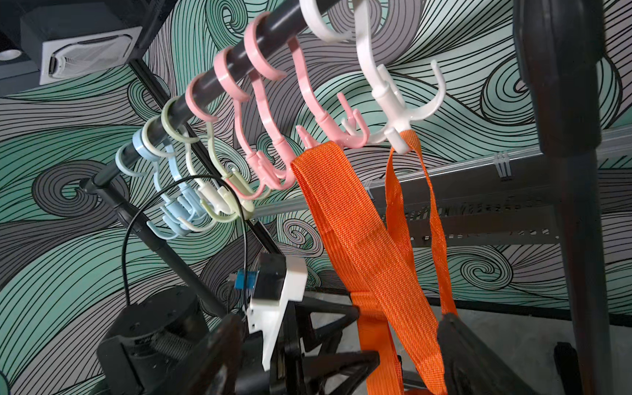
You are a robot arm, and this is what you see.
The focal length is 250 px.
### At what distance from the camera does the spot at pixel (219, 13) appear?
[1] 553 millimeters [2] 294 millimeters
[1]

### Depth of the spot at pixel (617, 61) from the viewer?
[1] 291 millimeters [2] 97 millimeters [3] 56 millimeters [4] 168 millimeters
[1]

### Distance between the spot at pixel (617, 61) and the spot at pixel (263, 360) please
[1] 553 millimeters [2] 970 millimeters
[1]

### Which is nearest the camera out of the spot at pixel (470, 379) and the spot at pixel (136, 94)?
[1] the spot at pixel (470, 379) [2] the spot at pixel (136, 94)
[1]

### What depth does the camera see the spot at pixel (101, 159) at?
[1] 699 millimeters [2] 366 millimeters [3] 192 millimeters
[1]

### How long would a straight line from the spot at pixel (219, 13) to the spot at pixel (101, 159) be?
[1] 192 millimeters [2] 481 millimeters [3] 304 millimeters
[2]

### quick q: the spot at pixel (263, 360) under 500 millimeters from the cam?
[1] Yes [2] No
[1]

